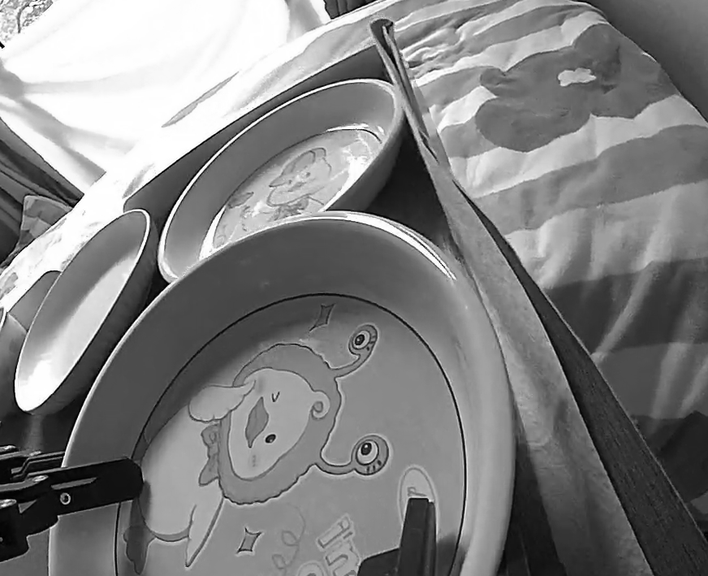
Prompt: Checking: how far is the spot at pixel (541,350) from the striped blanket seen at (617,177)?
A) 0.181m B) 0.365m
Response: B

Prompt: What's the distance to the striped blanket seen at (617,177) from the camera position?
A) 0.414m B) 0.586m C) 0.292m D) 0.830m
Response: A

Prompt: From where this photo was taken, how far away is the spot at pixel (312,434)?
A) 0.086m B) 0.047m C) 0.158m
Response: C

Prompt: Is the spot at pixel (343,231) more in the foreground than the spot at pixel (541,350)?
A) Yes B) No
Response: B

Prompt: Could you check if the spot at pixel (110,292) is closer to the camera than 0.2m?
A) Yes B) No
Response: B

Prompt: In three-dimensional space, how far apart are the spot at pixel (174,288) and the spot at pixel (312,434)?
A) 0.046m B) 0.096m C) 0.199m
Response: B

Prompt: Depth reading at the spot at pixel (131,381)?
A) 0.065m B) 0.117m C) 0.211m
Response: C

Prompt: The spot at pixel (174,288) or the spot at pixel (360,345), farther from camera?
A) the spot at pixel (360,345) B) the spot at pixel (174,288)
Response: B

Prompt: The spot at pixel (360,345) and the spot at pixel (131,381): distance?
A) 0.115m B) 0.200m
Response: A

